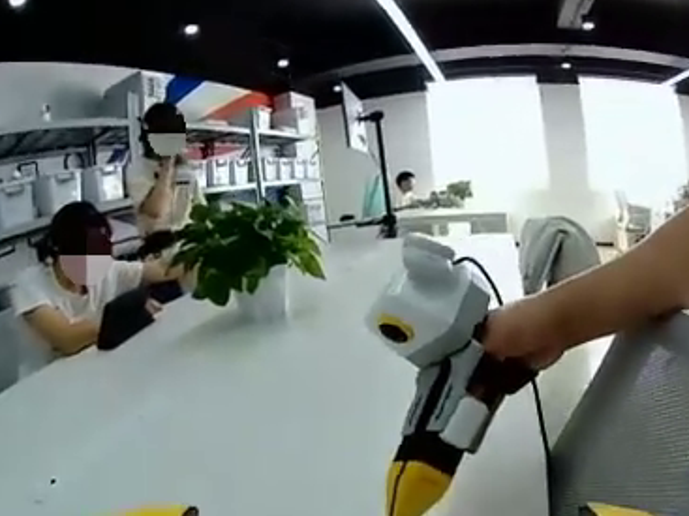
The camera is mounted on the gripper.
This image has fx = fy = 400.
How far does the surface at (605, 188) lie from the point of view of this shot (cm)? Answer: Maybe 455.0 cm.
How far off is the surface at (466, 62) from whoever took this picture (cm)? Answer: Its depth is about 503.9 cm.
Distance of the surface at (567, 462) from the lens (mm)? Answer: 290 mm.
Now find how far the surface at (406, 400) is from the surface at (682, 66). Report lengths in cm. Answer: Best guess: 614.4 cm.
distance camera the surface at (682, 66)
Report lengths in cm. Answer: Roughly 351.8 cm.
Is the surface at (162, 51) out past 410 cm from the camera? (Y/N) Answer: N.
